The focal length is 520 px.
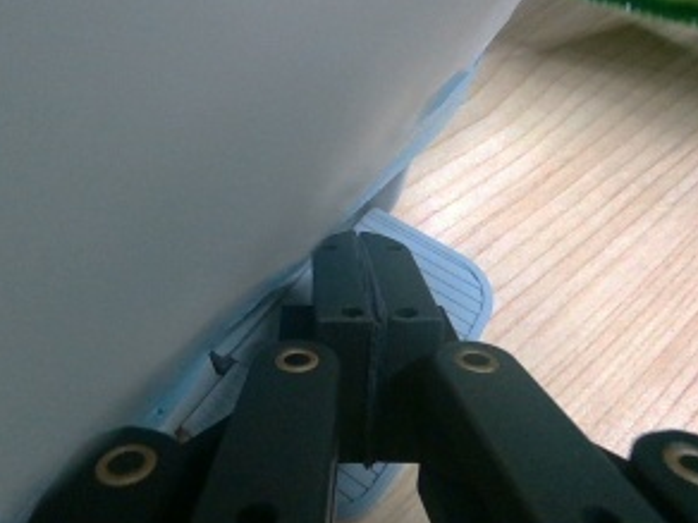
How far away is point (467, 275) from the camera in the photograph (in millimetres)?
117

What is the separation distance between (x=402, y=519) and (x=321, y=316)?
0.167ft

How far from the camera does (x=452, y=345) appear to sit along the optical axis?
7.4 centimetres

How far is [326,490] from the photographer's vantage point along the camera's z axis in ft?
0.165

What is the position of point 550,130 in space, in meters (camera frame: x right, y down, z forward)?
(0.063, -0.041, 0.167)

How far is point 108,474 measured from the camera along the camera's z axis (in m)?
0.055

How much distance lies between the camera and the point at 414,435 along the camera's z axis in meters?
0.078

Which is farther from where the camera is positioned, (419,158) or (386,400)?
(419,158)

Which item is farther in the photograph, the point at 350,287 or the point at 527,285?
the point at 527,285

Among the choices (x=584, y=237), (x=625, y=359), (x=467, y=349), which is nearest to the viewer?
(x=467, y=349)

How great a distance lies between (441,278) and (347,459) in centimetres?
4.6

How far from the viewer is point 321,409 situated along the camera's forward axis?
0.198ft

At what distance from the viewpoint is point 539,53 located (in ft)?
0.628

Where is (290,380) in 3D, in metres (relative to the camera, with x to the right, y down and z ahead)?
(-0.008, 0.015, 0.065)

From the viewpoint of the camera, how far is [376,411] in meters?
0.078

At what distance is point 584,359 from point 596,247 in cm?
3.4

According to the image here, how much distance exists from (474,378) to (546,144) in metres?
0.118
